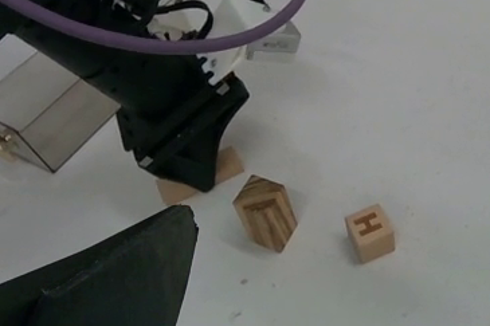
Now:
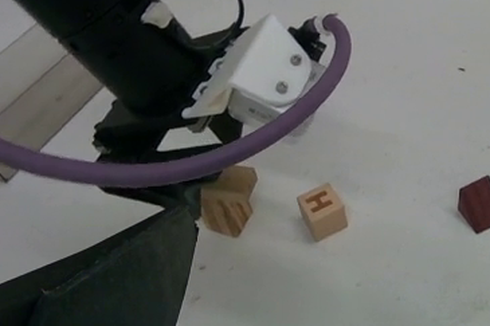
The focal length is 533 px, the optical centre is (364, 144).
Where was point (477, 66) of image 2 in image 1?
out of view
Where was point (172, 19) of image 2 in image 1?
moved
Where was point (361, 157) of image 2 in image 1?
[412, 175]
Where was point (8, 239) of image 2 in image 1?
[53, 234]
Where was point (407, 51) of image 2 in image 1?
[465, 62]
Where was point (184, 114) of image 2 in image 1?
moved
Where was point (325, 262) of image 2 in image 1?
[370, 286]
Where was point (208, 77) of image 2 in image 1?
moved
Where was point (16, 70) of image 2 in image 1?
hidden
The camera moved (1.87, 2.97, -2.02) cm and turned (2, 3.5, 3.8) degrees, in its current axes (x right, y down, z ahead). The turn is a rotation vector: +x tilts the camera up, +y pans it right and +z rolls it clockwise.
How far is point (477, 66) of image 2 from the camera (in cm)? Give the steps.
Match in image 1: out of view, so can't triangulate
Depth ≈ 56.1 cm
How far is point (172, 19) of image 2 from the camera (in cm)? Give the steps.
Match in image 1: it moved, so can't triangulate
Depth ≈ 29.4 cm
